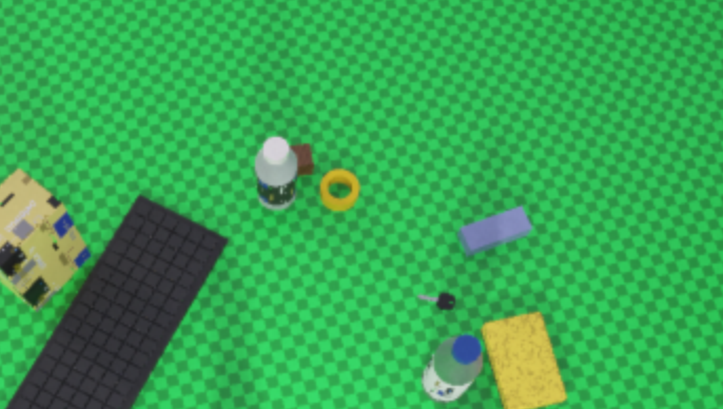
Is the spot at pixel x=266, y=157 less than 200 cm from the camera? True or false?

true

Straight-line distance, the bottle at x=277, y=173 to the keyboard at x=108, y=344?

Straight-line distance, the bottle at x=277, y=173 to the keyboard at x=108, y=344: 28.9 cm.

Any idea how far the spot at pixel x=266, y=157 is from the spot at pixel x=102, y=270?

A string stretched from the spot at pixel x=266, y=157 to the spot at pixel x=102, y=270 would measure 25.2 cm.

In this picture, how far from the camera is the keyboard at x=108, y=344?

The keyboard at x=108, y=344 is at a depth of 111.7 cm.

Quick one: depth of the bottle at x=277, y=173?

The camera sees the bottle at x=277, y=173 at a depth of 113.8 cm.

If I'm looking through this camera, how far away is the spot at pixel x=135, y=372?

The range from the camera to the spot at pixel x=135, y=372 is 110.6 cm.

Is distance camera to the spot at pixel x=142, y=230 smaller than 50 cm? True or false?

false

How far away does the spot at pixel x=435, y=294 sit from the point where this was shot?

From the look of it, the spot at pixel x=435, y=294 is 119.5 cm from the camera.

